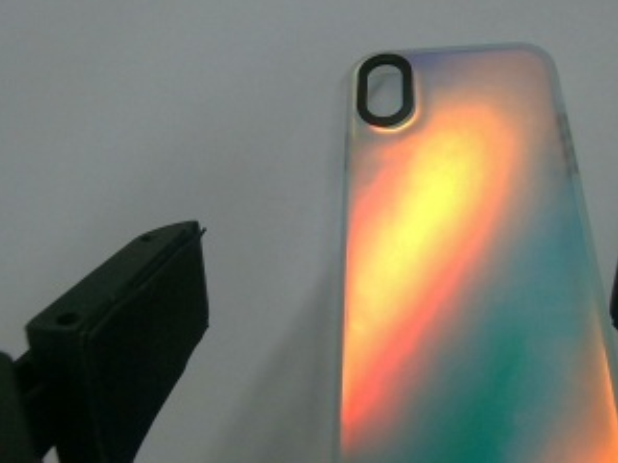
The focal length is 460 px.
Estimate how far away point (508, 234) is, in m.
0.14
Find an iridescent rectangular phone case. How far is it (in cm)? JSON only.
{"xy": [477, 378], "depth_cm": 12.7}
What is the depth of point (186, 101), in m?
0.18
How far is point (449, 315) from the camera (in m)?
0.14
